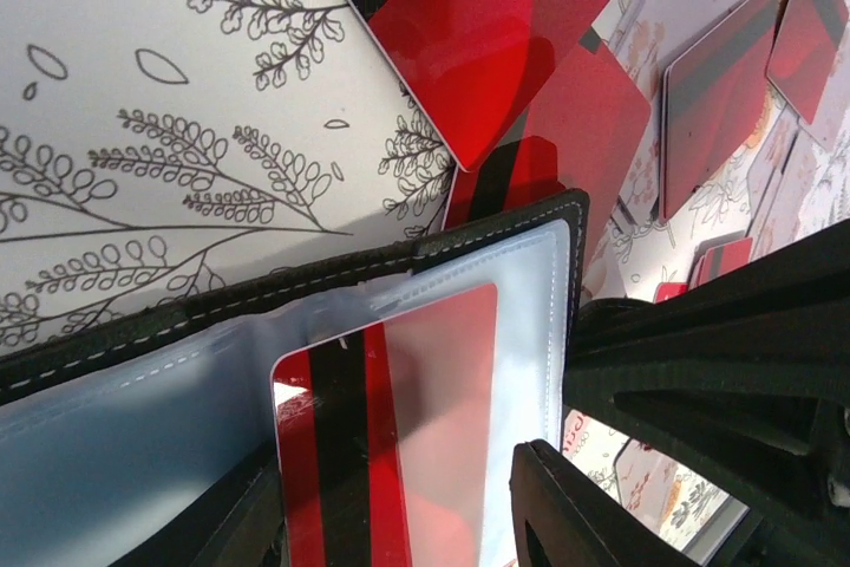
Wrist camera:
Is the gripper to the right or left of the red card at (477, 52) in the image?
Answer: left
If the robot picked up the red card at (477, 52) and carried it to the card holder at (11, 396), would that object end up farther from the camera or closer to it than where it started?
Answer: closer
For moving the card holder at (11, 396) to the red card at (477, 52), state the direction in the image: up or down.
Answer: up
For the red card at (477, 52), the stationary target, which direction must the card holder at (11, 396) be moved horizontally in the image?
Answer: right
